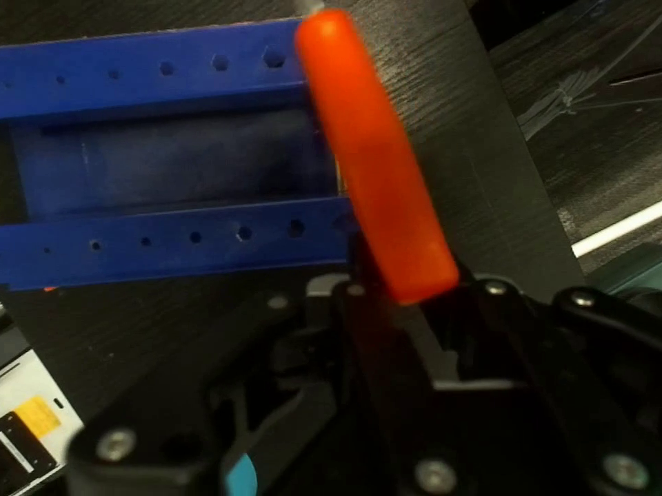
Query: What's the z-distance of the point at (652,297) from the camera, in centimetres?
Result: About 114.4 cm from the camera.
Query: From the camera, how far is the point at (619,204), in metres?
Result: Roughly 1.278 m from the viewpoint.
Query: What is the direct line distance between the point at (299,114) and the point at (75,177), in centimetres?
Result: About 12.6 cm, straight-line.
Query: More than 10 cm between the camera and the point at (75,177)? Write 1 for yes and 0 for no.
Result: 1
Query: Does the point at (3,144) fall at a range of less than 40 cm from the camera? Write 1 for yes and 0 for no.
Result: 1
